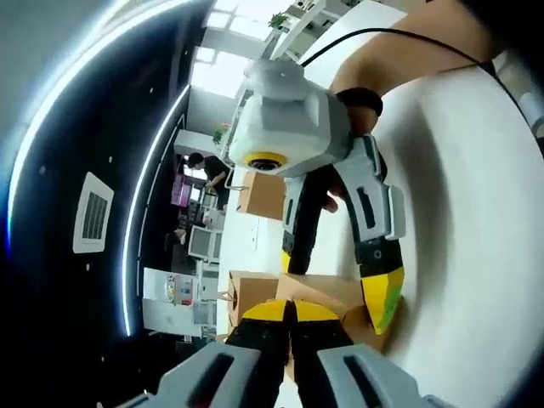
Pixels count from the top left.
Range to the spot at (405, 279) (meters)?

0.136 meters

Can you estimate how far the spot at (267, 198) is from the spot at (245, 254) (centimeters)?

29.4 centimeters

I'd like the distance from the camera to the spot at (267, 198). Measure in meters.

0.343 meters

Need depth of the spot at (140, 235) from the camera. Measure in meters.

3.644 meters

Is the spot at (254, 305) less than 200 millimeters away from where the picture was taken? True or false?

false

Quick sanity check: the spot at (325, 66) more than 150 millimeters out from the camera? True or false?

true

